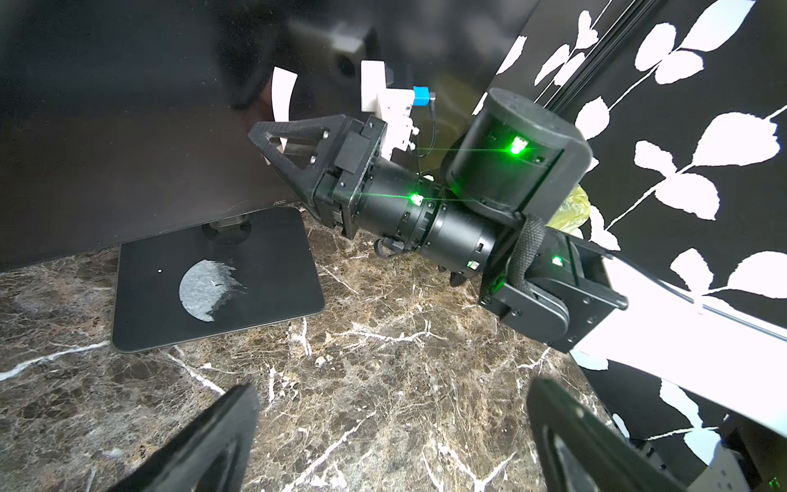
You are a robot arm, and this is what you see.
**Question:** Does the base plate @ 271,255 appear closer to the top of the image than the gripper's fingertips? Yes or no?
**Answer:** Yes.

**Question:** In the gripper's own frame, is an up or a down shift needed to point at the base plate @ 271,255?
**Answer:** Down.

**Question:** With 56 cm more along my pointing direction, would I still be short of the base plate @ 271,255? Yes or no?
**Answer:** No.

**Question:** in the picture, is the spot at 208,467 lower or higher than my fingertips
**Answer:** Lower.

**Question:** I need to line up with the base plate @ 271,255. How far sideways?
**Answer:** Left 19.4 cm.

